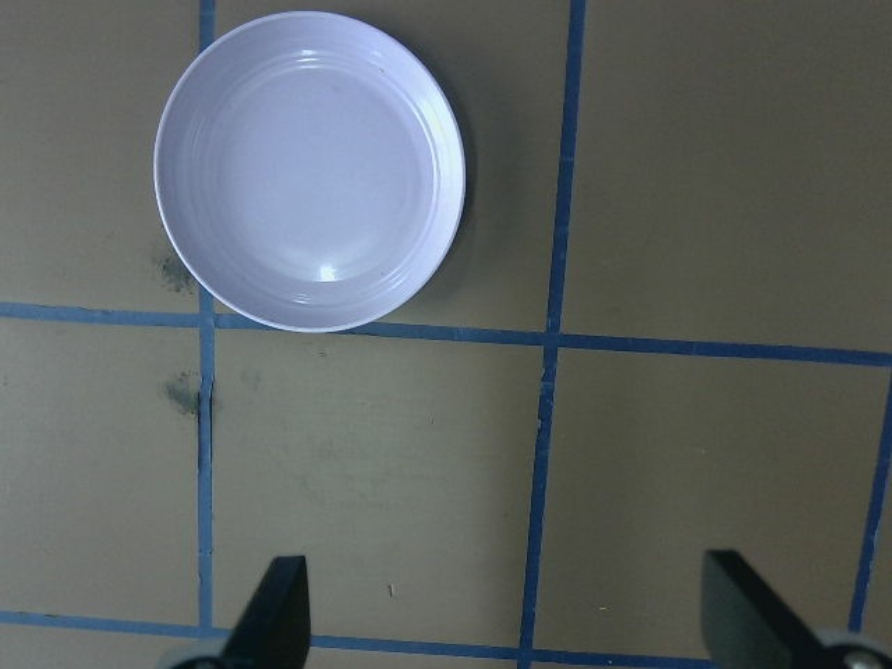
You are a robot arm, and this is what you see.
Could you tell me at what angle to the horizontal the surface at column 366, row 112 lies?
roughly 2°

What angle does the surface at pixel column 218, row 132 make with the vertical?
roughly 68°

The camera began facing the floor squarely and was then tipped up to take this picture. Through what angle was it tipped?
roughly 9°

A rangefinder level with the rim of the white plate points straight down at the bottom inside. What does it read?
roughly 2 centimeters

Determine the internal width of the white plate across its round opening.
roughly 19 centimeters

